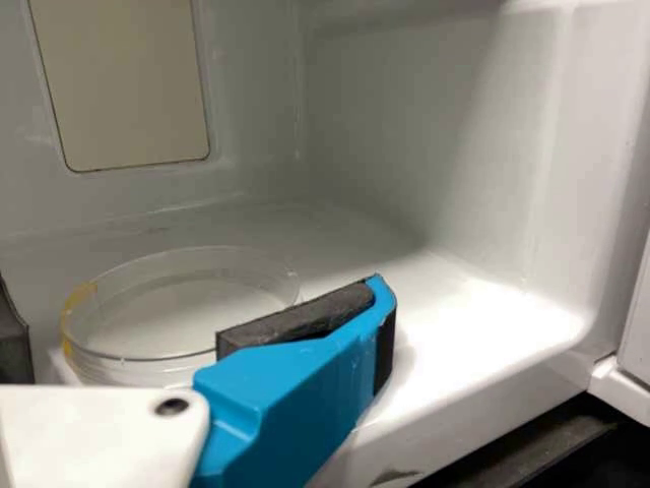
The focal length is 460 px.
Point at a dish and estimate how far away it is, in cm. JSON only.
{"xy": [152, 295], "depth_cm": 22.3}
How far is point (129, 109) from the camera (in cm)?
30.5
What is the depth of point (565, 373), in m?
0.184
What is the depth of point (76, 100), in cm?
28.7
